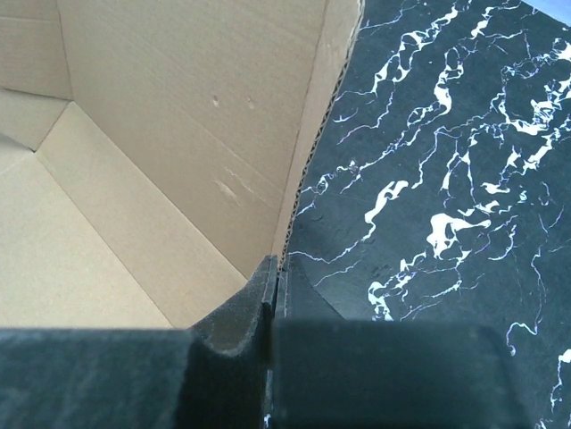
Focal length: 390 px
pixel <188, 304> observed depth:
26.6cm.
estimated depth of pixel <63, 315>:
28.2cm.
pixel <332, 240> observed depth:
30.8cm.
distance pixel <85, 251> to pixel <255, 217>:
16.9cm.
pixel <255, 217> depth:
20.7cm.
pixel <291, 282> z-depth:
10.9cm.
true distance pixel <291, 282> to pixel <445, 206>:
24.8cm.
real distance pixel <188, 304> to pixel <332, 240>:
11.8cm.
